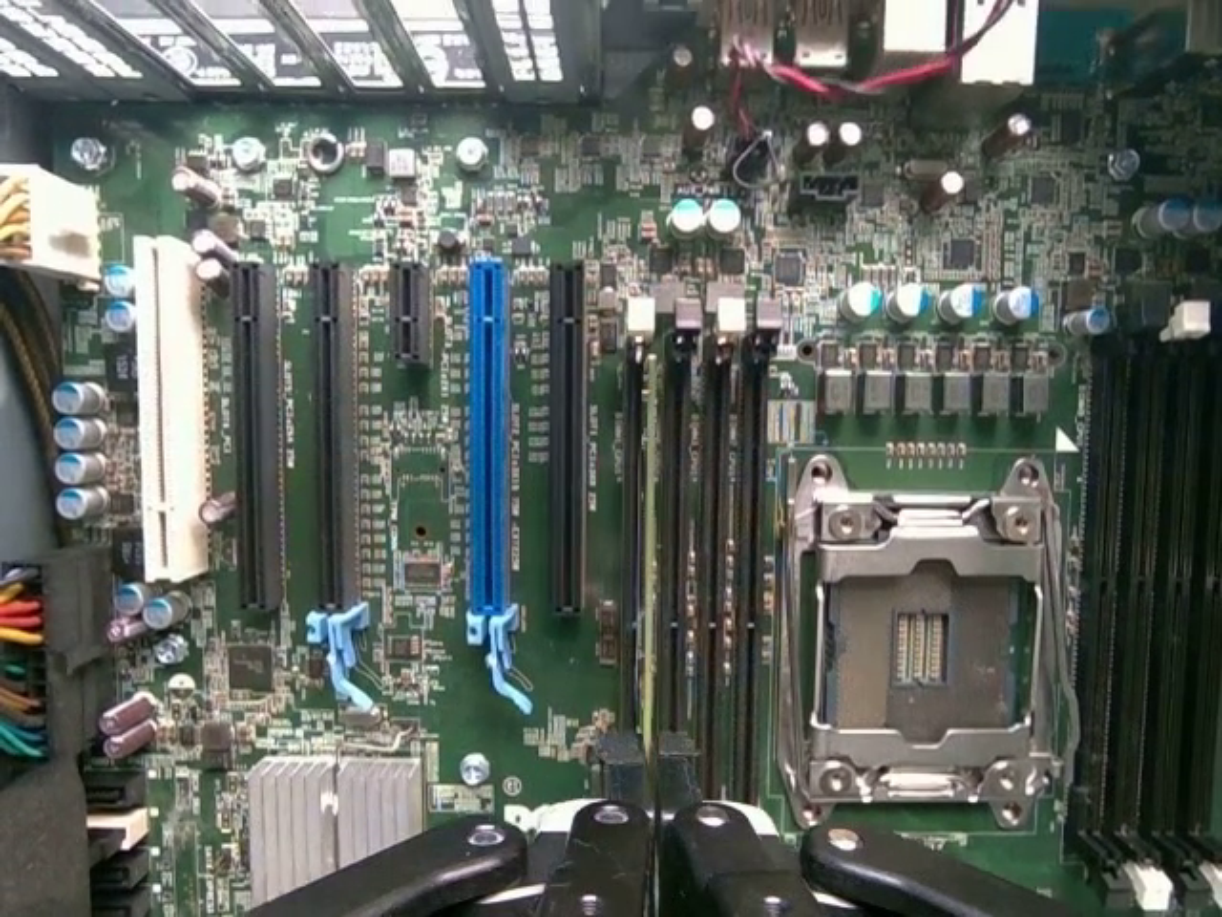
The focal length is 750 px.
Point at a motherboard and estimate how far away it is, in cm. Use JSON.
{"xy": [516, 440], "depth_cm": 20.3}
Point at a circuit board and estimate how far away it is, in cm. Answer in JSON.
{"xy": [575, 186], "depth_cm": 19.9}
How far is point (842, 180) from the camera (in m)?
0.19
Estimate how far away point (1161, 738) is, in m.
0.20
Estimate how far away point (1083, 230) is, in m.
0.20
